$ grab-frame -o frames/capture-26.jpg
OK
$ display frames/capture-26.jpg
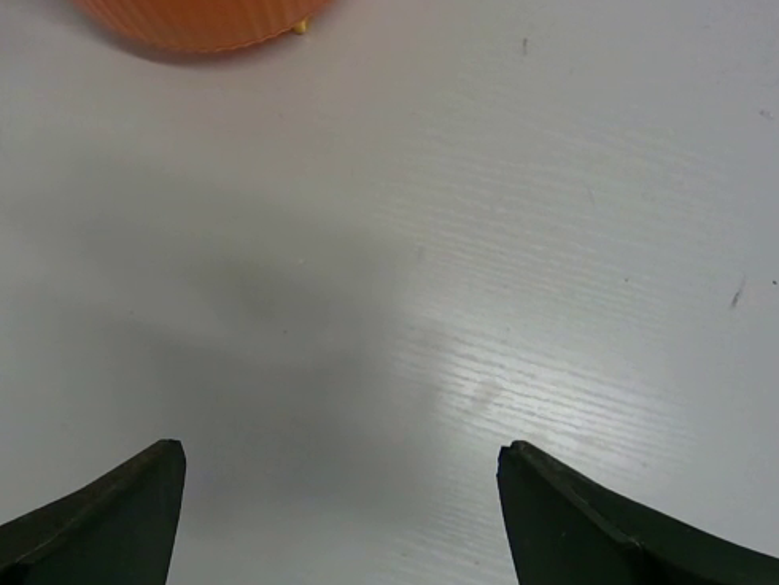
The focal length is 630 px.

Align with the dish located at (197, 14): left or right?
left
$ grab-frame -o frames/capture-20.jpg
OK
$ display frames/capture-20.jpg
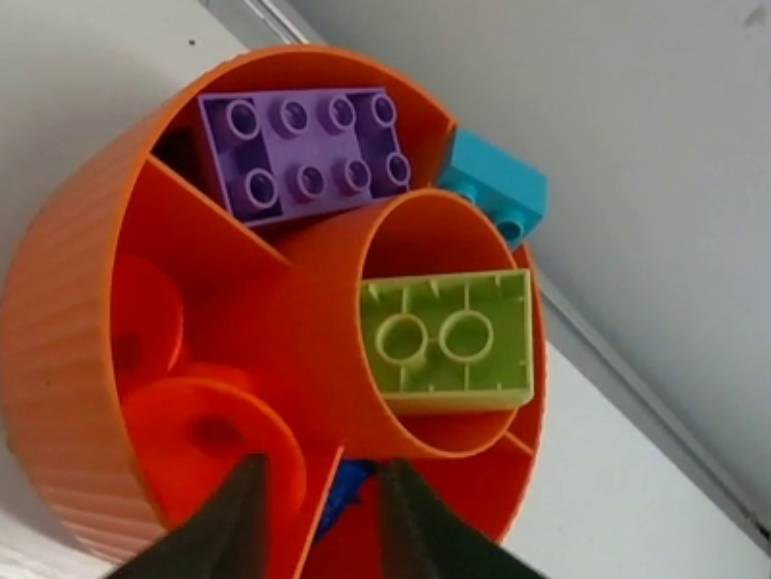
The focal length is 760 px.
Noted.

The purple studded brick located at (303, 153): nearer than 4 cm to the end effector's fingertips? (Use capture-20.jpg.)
nope
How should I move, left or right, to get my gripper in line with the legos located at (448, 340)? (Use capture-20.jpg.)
right
